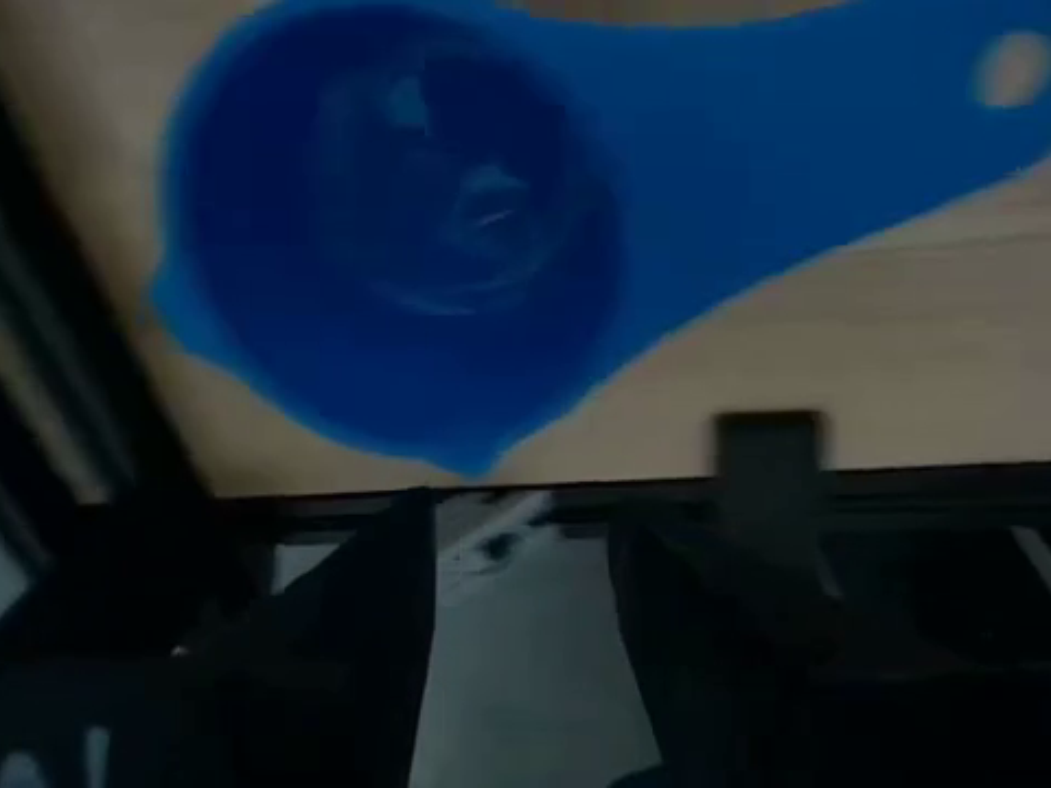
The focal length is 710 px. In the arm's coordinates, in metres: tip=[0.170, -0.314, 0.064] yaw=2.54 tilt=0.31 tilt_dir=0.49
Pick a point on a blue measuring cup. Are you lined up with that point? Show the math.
Blue measuring cup: at (419, 228)
Spot straight below the gripper: (554, 297)
Gap right in the image ≈ -0.031 m
Gap up in the image ≈ 0.017 m
Image right, in the arm's axes = (cos(yaw), sin(yaw)) = (cos(2.54), sin(2.54)) = (-0.824, 0.566)
Image up, in the arm's axes = (-sin(yaw), cos(yaw)) = (-0.566, -0.824)
Move = gap right × image right + gap up × image up = -0.031 × (-0.824, 0.566) + 0.017 × (-0.566, -0.824) = (0.016, -0.032) m
Target = tip + move = (0.170, -0.314) + (0.016, -0.032) = (0.186, -0.346) m
Distance to move = √(0.016² + (-0.032)²) = 0.036 m
Lined up (within 0.02 m)? 0.036 ≥ 0.02, so no
